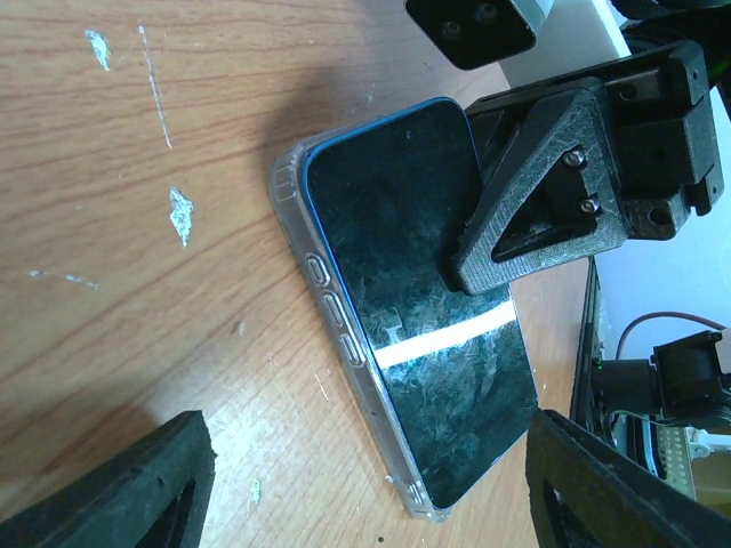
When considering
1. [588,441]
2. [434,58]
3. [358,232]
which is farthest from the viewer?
[434,58]

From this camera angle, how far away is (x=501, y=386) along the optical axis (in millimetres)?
185

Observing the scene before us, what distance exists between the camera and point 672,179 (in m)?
0.165

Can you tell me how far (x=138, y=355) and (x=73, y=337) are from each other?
0.044ft

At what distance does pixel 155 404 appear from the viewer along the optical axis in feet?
0.310

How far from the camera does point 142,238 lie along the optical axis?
0.097 metres

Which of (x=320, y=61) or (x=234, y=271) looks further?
(x=320, y=61)

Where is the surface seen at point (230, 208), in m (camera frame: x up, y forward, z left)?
(0.018, 0.119, 0.035)

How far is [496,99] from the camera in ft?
0.652

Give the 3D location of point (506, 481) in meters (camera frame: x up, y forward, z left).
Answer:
(-0.124, 0.267, -0.087)

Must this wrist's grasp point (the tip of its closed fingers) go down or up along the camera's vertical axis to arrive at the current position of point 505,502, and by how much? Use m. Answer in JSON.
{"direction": "down", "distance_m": 0.098}

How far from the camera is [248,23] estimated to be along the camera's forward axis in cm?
13.5

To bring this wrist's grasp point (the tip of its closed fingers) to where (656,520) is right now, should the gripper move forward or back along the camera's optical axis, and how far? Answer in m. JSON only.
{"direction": "back", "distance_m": 0.041}

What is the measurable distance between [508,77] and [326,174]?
116mm

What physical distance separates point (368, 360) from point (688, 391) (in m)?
0.466

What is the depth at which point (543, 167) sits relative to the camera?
6.09 inches

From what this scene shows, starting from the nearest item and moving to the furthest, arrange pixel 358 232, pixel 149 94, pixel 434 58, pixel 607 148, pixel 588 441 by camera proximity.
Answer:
pixel 588 441 < pixel 149 94 < pixel 358 232 < pixel 607 148 < pixel 434 58

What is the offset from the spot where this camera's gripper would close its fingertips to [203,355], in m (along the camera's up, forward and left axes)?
(0.016, 0.011, 0.039)

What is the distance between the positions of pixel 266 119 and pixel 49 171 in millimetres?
66

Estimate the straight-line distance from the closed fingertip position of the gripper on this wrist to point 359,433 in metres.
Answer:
0.061

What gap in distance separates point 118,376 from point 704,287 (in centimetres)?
87.6

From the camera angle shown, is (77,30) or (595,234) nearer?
(77,30)

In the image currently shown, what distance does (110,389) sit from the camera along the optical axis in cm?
8.7

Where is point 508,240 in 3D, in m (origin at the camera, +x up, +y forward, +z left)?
(0.013, 0.171, -0.056)

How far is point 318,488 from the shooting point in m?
0.132

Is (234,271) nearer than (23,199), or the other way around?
(23,199)

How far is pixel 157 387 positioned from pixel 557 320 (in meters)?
0.438
